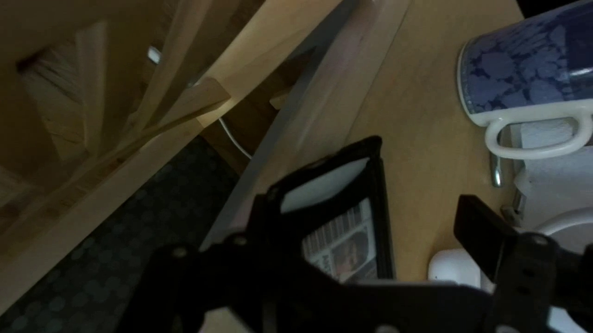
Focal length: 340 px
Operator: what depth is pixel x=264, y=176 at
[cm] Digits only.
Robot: 18.0
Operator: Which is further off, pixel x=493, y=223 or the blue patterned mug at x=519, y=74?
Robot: blue patterned mug at x=519, y=74
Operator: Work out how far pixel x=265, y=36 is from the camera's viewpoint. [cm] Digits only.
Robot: 31.7
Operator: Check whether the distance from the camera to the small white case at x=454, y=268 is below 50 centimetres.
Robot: Yep
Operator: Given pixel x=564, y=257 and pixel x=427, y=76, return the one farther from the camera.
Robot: pixel x=427, y=76
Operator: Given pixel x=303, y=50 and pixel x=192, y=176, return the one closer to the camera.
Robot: pixel x=303, y=50
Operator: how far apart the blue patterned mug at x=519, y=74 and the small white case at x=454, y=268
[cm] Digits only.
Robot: 14.7
